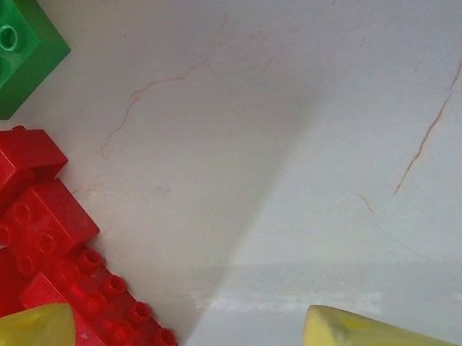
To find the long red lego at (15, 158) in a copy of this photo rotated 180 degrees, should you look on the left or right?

right

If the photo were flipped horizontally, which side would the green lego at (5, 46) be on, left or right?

right

